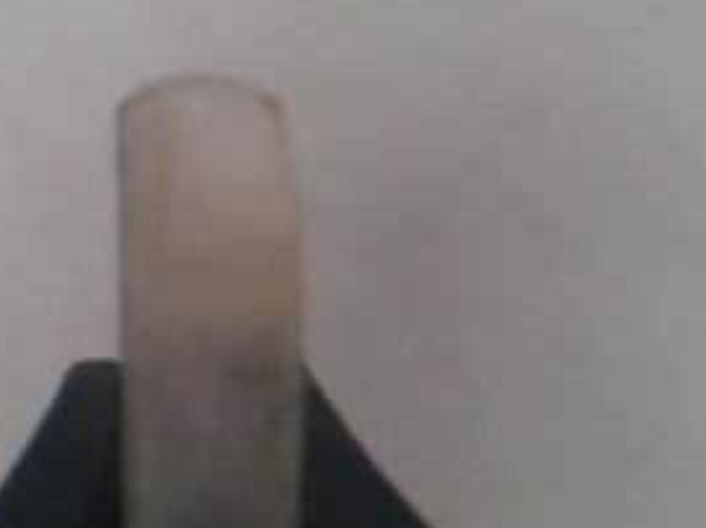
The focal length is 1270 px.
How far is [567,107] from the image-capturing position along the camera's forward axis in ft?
1.066

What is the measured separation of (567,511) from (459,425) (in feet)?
0.104

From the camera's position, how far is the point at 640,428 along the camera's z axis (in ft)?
0.884

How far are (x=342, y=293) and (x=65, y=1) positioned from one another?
22.4cm

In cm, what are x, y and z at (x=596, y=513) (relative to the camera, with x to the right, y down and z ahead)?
(4.5, 4.7, 26.4)

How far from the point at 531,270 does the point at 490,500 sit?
0.181 feet

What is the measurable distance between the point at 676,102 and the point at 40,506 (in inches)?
9.68

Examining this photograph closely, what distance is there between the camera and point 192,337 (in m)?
0.079

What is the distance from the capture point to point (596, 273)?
0.966 feet

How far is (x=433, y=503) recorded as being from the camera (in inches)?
11.11

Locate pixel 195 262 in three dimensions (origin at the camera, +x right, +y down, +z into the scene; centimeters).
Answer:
(-1.0, 0.0, 7.9)

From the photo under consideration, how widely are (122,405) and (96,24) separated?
1.257 feet

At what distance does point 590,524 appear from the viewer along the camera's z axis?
10.36 inches

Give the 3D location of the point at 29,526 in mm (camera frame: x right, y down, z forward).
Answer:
(-22, 18, 88)

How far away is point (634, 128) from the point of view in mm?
311

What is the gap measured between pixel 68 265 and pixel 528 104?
150 millimetres

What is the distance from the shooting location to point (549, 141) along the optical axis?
12.67 inches

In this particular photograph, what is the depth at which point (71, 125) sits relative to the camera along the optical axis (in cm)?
43.5
